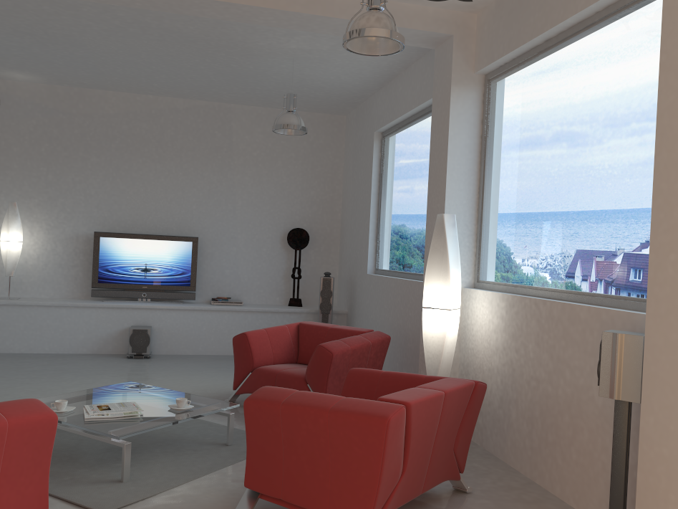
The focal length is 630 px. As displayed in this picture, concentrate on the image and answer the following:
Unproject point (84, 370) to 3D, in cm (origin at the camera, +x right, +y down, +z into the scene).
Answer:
(-282, 129, 702)

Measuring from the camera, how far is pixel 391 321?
7082 millimetres

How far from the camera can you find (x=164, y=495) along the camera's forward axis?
3.63 metres

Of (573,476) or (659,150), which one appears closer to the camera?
(659,150)

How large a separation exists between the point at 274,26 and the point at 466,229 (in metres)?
2.34

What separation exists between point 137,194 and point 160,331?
6.40 ft

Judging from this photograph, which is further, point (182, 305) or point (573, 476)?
point (182, 305)

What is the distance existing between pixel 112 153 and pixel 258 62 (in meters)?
2.88

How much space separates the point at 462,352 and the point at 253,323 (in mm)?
3976

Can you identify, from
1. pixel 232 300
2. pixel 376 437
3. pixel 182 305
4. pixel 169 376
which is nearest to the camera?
pixel 376 437

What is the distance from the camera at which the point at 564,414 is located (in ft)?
12.7

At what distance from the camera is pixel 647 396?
9.64 ft

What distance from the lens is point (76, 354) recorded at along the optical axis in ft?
26.3

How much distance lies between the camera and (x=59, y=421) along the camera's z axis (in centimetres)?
400

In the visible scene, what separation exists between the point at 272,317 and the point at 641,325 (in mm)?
5960

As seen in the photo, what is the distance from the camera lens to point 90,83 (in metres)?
8.35

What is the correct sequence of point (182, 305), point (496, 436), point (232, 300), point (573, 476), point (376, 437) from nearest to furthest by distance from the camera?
1. point (376, 437)
2. point (573, 476)
3. point (496, 436)
4. point (182, 305)
5. point (232, 300)

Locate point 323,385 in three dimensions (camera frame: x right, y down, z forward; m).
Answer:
(-0.13, 1.07, 5.18)

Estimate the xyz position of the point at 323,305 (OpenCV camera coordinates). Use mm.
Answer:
(-202, 687, 8509)

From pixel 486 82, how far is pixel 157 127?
17.0 feet

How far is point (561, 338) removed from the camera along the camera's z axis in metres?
3.95

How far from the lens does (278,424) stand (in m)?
3.28

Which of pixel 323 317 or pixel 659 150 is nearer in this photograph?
pixel 659 150
